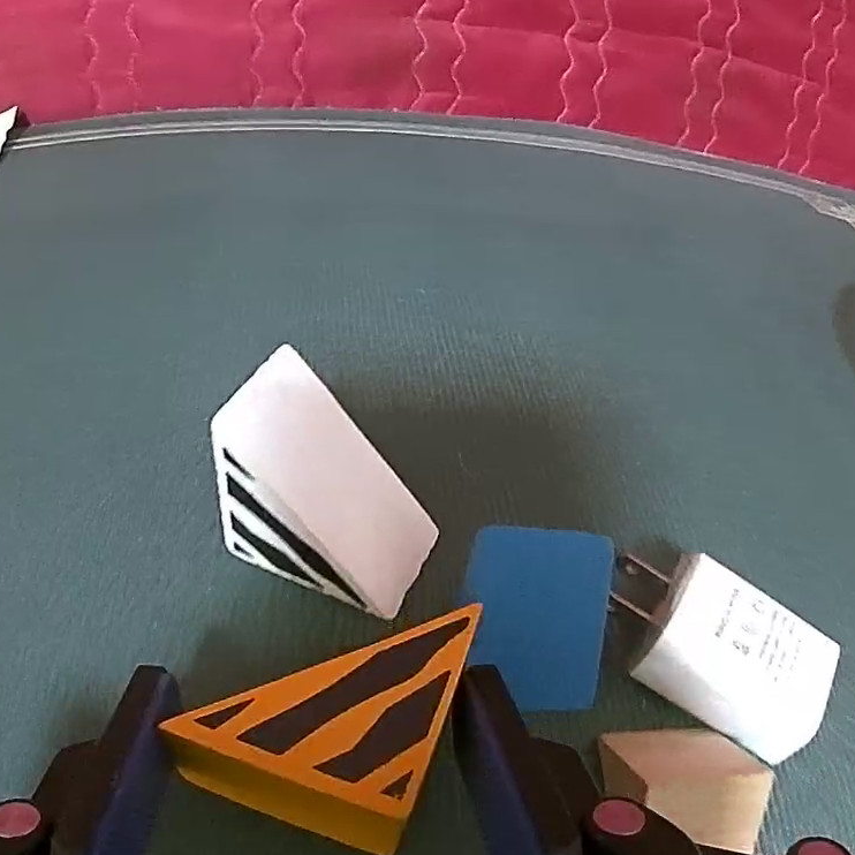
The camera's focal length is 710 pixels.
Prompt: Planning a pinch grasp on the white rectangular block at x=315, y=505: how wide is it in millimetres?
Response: About 39mm.

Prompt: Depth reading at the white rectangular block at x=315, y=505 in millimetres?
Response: About 148mm.

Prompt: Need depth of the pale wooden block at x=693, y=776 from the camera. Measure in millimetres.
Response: 111mm, roughly.

